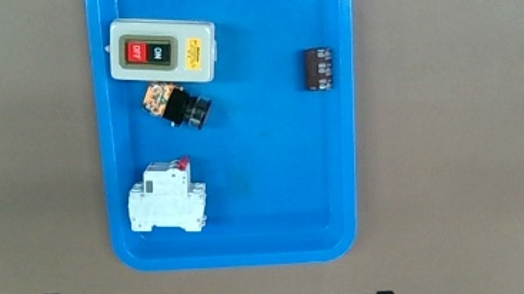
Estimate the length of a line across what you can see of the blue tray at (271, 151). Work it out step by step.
Actual size ≈ 26.3 cm
Edge pixels: (98, 115), (353, 101)
Size in the image = √((353 - 98)² + (115 - 101)²) = 255 px
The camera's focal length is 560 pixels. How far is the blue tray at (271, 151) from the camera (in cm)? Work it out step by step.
Distance from the camera = focal length · actual size / size in the image = 560 · 26.3 / 255 = 57.8 cm
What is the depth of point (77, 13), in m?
0.578
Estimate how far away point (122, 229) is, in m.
0.591
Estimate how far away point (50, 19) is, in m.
0.579
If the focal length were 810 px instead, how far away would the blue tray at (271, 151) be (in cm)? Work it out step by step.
Distance from the camera = focal length · actual size / size in the image = 810 · 26.3 / 255 = 83.5 cm
